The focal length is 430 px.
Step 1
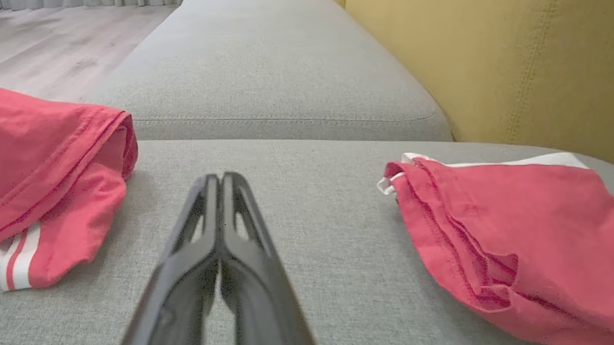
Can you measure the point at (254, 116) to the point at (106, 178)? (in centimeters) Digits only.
34.6
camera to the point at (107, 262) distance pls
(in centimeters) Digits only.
24.8
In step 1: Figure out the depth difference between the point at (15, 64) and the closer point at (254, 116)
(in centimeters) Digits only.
120.4
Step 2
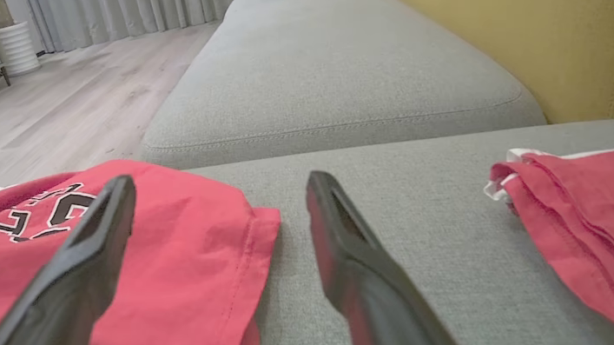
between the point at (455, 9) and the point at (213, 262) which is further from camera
point at (455, 9)
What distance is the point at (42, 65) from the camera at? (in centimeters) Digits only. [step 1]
181.9
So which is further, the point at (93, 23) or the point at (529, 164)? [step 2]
point at (93, 23)
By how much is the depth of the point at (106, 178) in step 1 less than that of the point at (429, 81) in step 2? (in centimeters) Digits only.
35.7
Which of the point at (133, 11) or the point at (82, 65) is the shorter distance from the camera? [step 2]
point at (82, 65)
